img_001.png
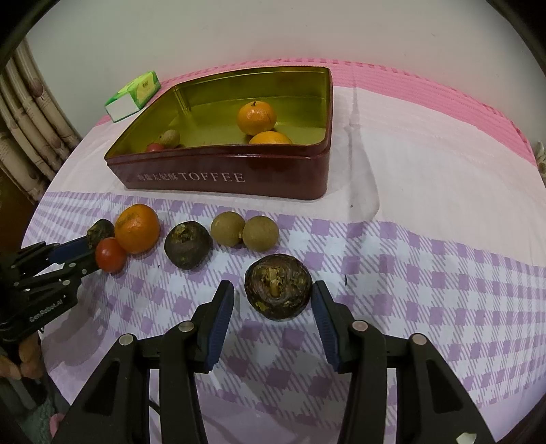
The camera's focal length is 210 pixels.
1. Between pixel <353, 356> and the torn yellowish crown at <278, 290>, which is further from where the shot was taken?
The torn yellowish crown at <278, 290>
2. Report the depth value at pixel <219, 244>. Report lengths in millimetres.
151 mm
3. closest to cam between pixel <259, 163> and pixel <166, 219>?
Pixel <259, 163>
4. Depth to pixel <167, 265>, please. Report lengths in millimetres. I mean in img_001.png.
149 mm
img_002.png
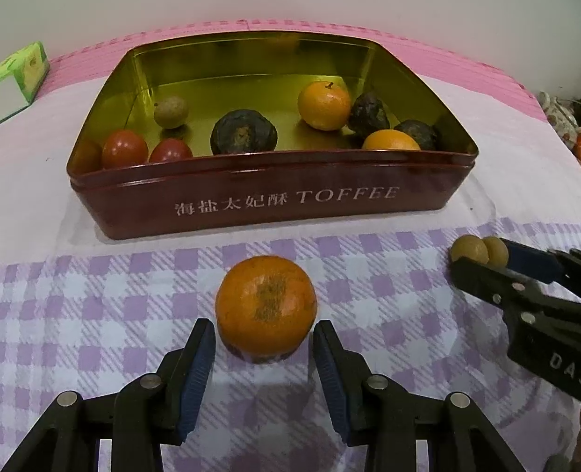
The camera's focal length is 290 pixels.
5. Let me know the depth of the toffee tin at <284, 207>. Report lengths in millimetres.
149 mm
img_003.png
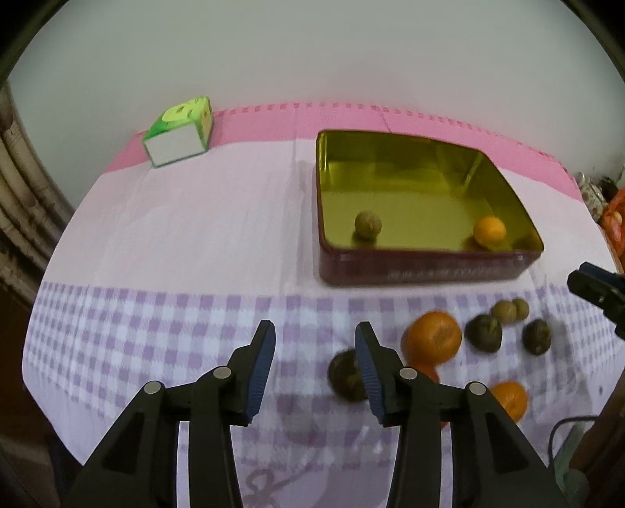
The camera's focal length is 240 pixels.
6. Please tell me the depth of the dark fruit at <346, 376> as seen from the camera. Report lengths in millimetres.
137 mm
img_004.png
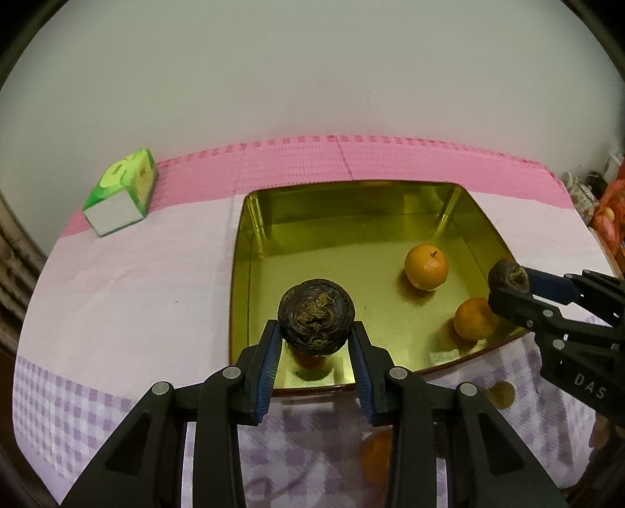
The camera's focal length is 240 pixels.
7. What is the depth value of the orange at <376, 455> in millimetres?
104 mm
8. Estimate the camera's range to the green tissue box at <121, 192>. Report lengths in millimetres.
229 mm
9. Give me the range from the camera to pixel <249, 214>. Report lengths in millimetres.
216 mm
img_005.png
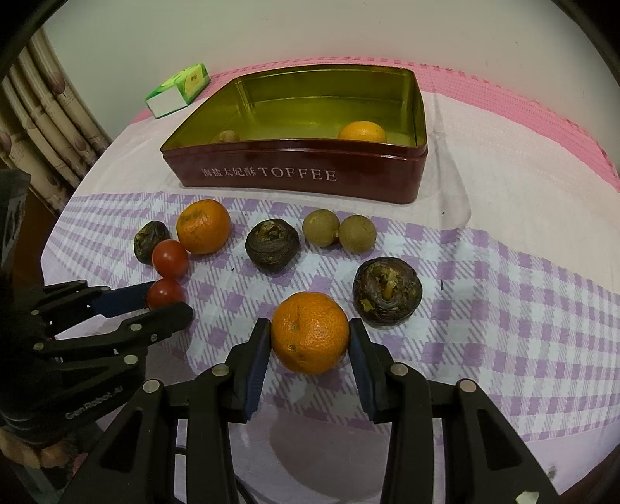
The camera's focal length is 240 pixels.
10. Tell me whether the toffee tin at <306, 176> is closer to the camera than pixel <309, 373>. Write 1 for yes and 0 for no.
0
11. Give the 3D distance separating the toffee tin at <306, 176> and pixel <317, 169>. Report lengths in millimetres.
12 mm
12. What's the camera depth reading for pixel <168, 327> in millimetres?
123 mm
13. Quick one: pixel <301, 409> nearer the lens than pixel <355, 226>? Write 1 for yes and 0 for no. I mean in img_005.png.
1
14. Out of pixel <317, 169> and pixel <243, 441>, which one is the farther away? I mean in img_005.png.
Pixel <317, 169>
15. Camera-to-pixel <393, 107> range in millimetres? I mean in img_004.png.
341 mm
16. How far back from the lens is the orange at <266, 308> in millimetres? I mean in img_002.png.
101 mm
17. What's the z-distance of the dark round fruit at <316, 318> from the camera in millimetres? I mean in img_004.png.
106 mm
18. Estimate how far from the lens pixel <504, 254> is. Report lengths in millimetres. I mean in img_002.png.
145 mm
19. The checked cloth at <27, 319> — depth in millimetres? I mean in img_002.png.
105 mm
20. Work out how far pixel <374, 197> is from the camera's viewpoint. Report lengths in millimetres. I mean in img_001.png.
145 mm
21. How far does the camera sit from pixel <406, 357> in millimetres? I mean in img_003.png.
155 mm
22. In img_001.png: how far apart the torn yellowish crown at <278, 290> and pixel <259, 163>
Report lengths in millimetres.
83 mm
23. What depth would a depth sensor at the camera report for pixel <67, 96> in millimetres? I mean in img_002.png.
224 mm
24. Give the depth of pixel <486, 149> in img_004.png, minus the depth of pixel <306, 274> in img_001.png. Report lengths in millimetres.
274 mm
